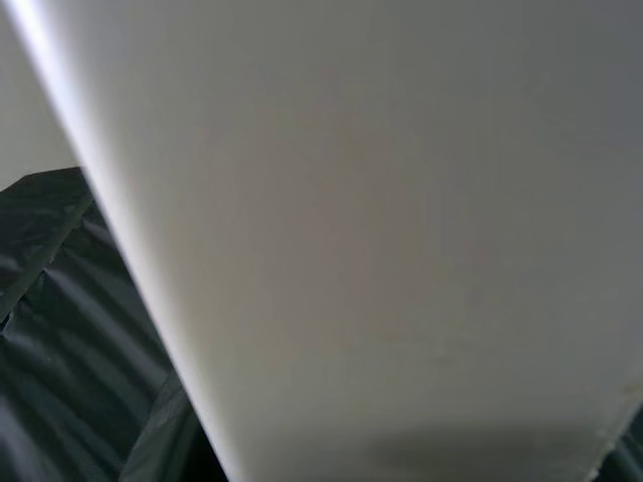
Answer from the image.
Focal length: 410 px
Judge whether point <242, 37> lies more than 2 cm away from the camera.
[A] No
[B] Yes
B
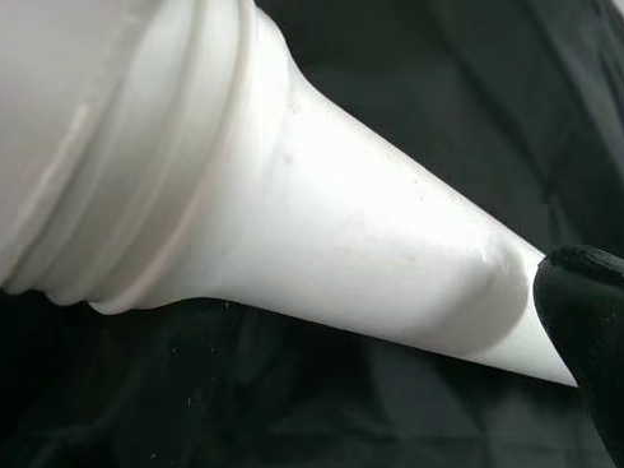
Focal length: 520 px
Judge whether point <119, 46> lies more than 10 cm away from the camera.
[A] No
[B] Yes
A
